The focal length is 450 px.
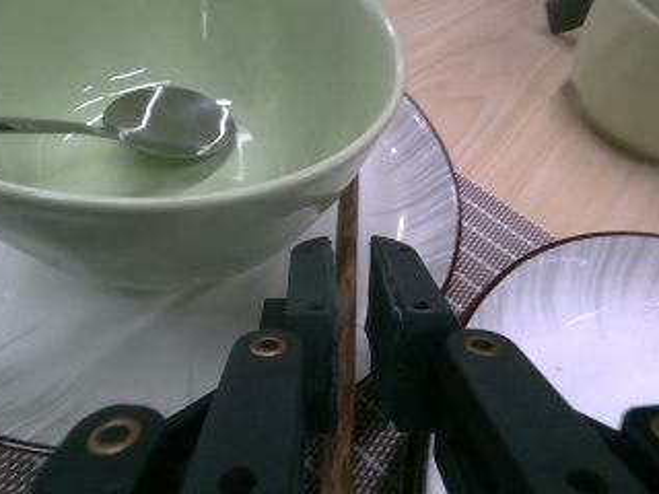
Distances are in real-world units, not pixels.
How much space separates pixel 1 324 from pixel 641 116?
0.911 feet

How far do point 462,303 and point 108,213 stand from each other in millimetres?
129

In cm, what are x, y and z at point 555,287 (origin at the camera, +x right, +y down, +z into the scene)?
(6.8, 1.2, 13.9)

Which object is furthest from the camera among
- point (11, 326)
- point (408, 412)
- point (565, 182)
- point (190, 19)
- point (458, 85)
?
point (458, 85)

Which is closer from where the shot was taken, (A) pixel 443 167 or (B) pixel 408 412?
(B) pixel 408 412

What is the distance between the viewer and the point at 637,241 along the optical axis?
144 mm

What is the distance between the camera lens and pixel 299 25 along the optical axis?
145 millimetres

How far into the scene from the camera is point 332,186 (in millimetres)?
96

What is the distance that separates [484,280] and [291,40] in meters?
0.112

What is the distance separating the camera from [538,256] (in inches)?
5.12

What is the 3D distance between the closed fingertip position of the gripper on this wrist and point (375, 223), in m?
0.054

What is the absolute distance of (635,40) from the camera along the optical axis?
0.205 metres

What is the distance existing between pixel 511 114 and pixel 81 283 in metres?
0.226

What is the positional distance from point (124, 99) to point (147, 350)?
8.9 centimetres

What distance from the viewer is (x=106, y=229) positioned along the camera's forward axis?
0.075m

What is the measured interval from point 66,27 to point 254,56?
60 mm

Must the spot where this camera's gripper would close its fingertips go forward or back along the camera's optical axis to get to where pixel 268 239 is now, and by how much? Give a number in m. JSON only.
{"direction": "back", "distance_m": 0.027}

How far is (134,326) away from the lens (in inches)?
5.24

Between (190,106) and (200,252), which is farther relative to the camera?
(190,106)

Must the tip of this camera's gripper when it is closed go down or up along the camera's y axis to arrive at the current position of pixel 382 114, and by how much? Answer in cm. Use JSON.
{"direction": "up", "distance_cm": 3.6}

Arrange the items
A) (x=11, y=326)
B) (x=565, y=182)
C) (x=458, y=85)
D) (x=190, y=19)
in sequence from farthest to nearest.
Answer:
(x=458, y=85)
(x=565, y=182)
(x=190, y=19)
(x=11, y=326)

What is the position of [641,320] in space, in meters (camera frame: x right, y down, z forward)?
(0.102, 0.024, 0.151)

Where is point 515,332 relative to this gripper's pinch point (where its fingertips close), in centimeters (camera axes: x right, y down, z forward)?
(5.0, 1.9, 2.0)

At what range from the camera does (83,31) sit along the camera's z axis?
13.8cm

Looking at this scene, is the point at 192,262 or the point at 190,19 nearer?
the point at 192,262

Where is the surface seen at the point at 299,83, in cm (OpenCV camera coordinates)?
(-1.0, -5.7, 15.3)

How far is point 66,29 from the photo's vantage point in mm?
133
